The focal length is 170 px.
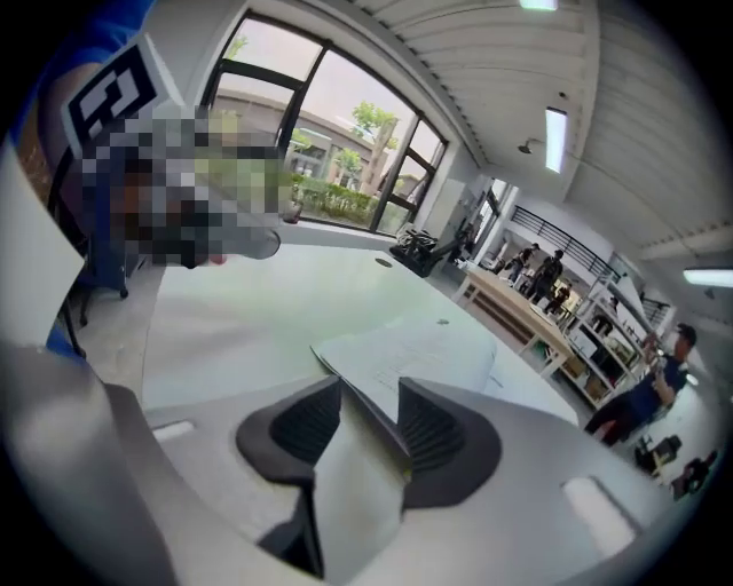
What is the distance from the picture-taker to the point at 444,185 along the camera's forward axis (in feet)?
8.924

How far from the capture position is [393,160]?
231.6 centimetres

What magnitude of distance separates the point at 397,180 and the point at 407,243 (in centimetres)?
133.7

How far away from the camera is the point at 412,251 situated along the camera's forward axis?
1968 millimetres

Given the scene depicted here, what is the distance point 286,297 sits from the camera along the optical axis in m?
0.244

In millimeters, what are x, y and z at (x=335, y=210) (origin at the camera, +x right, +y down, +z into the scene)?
(-477, -1199, 2332)

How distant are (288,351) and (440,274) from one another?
13.140 feet

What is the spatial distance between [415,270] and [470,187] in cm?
313.2

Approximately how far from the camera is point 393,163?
7.627ft

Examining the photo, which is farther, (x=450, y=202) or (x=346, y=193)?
(x=450, y=202)

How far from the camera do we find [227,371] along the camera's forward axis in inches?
4.89

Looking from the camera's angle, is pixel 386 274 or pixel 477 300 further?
pixel 477 300

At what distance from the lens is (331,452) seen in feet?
0.347

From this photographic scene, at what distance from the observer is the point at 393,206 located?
2.910 m

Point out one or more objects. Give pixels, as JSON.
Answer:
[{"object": "book", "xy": [401, 350]}]

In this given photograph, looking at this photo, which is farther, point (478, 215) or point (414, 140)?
point (478, 215)

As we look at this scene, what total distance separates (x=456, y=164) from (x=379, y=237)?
6.868 ft

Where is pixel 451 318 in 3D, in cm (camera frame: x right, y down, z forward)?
(19.6, 6.0, 38.0)
